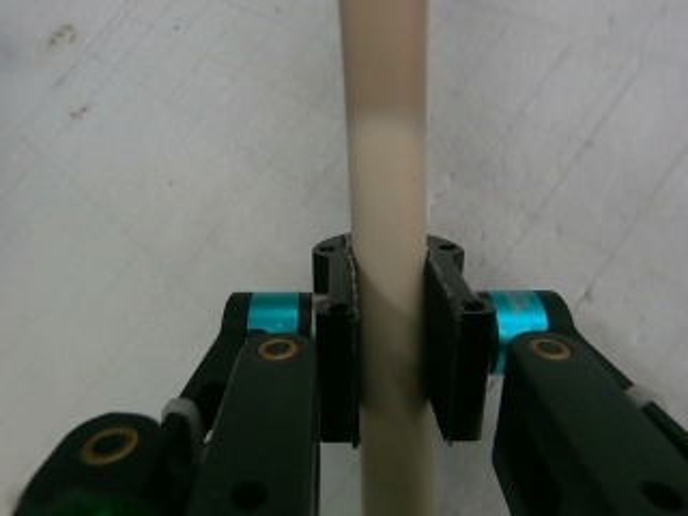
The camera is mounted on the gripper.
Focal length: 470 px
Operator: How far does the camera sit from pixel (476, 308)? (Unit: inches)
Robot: I'd say 2.9 inches.
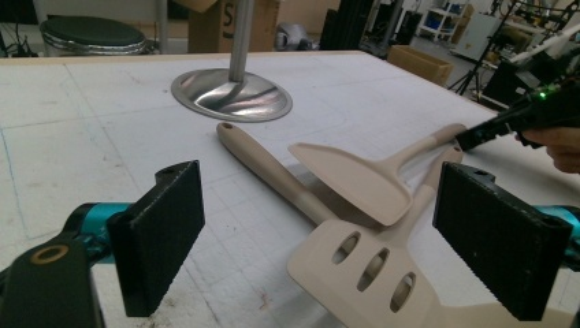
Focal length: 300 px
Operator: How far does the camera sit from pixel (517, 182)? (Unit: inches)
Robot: I'd say 13.9 inches.
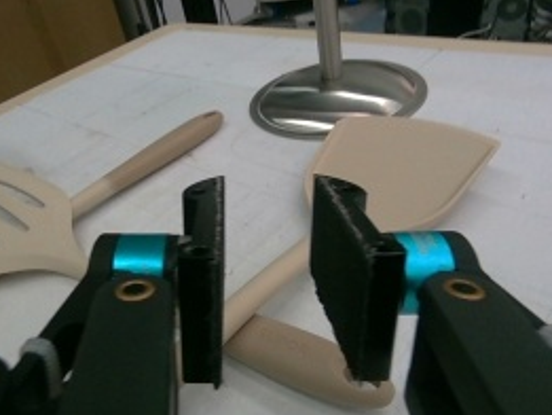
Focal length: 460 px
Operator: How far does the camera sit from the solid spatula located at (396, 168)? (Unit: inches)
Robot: I'd say 11.0 inches.
